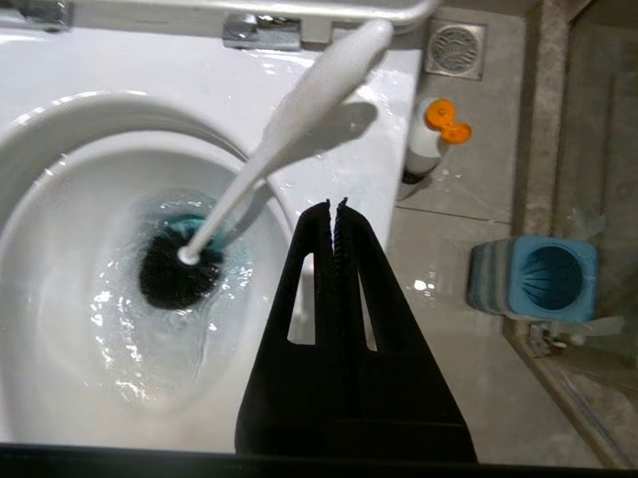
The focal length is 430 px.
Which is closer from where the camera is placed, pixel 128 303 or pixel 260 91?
pixel 260 91

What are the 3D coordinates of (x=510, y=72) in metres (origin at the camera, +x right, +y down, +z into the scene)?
(0.324, -0.284, 0.746)

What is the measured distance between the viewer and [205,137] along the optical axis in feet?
1.153

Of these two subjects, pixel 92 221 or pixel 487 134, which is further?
pixel 487 134

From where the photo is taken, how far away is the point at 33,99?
30.0 cm

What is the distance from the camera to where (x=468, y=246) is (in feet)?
2.360

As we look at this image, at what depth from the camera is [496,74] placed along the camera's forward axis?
746mm

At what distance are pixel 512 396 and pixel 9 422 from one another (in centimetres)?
68.4

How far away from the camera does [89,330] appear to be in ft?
1.388

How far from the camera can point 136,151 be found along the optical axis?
0.375 metres

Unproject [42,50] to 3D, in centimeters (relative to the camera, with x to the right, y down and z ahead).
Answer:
(-20.5, -14.0, 30.0)

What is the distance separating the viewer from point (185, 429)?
1.336 ft

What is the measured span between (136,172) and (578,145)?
65.5 centimetres

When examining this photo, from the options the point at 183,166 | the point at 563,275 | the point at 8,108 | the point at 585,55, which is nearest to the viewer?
the point at 8,108

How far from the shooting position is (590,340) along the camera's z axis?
1.844 feet

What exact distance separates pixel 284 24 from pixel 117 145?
0.613ft

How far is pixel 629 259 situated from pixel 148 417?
2.411ft

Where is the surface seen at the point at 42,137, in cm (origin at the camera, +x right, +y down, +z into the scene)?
(-21.7, -8.0, 32.0)

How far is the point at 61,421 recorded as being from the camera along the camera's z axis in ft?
1.256

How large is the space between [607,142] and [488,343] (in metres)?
0.380

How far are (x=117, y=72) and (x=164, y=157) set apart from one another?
0.095m

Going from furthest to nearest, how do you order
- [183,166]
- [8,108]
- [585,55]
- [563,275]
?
1. [585,55]
2. [563,275]
3. [183,166]
4. [8,108]

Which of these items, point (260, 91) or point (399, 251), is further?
point (399, 251)
